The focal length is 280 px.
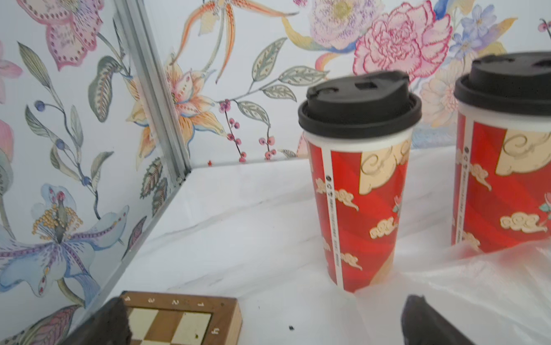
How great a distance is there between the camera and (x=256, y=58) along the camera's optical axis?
0.50 metres

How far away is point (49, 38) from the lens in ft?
1.12

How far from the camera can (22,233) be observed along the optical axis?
0.31m

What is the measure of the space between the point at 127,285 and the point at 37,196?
0.483 feet

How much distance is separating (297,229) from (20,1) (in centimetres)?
41.8

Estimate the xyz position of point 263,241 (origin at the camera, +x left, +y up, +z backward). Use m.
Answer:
(0.016, -0.079, -0.350)

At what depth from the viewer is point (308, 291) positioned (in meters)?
0.28

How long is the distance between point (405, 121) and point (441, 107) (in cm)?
40.2

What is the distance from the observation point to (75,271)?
0.37 metres

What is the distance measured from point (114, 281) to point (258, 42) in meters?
0.41

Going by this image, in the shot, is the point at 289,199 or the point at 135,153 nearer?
the point at 289,199

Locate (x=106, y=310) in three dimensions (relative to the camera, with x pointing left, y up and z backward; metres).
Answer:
(0.052, -0.040, -0.086)

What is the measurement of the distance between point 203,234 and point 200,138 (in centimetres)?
25.4

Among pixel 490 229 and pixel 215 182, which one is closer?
pixel 490 229

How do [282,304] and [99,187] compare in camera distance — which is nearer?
[282,304]

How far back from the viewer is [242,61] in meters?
0.50

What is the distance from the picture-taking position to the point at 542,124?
16.9 cm

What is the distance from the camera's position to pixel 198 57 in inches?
19.85

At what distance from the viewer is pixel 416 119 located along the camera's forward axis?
0.18m

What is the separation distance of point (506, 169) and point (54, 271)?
0.47 meters

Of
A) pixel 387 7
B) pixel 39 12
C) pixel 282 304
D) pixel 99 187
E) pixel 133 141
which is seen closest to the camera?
pixel 282 304

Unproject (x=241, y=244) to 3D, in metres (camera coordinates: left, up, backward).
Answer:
(0.043, -0.082, -0.350)

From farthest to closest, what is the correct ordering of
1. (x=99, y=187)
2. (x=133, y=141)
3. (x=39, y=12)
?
(x=133, y=141), (x=99, y=187), (x=39, y=12)
